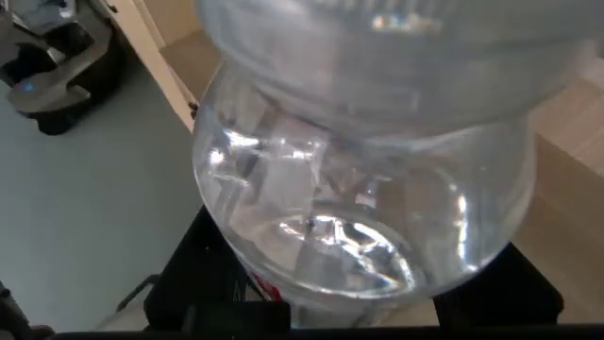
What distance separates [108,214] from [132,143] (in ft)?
1.104

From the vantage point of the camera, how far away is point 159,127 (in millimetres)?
1388

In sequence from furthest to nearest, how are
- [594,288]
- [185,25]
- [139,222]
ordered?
[139,222]
[185,25]
[594,288]

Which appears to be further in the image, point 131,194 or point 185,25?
point 131,194

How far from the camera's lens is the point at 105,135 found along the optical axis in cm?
140.5

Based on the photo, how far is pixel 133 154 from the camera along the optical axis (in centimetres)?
133.7

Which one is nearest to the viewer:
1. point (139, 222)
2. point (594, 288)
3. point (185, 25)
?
point (594, 288)

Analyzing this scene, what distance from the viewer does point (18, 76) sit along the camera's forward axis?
4.559 feet

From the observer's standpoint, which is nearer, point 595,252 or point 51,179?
point 595,252

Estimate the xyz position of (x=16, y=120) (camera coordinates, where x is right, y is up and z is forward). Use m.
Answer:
(-1.421, 0.240, 1.513)

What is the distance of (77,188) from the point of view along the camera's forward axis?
1.287 metres

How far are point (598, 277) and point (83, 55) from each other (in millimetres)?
1812

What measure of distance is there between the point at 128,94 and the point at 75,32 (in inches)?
13.63

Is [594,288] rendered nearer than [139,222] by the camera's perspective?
Yes

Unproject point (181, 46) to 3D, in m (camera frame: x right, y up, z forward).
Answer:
(-0.284, 0.290, 0.725)

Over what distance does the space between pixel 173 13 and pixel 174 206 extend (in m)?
0.738

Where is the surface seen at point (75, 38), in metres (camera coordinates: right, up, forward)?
(-1.054, 0.610, 1.419)

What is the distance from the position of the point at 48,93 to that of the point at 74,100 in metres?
0.104

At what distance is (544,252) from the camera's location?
1.448ft

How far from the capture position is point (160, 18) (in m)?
0.689

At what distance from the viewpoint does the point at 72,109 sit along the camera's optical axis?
1.419 meters

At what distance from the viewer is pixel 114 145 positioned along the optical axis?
1.371 meters
